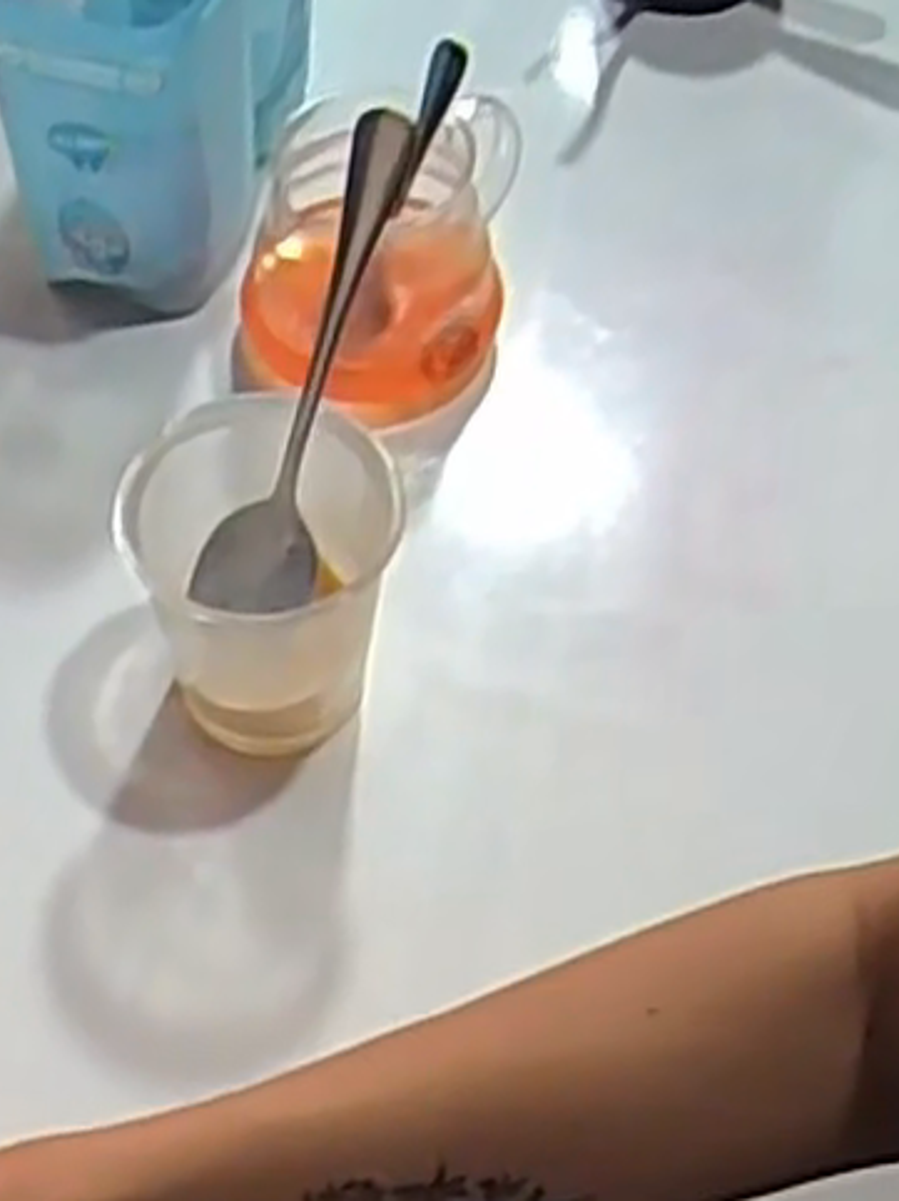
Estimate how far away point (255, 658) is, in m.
0.564
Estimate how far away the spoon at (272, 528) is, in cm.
58.2
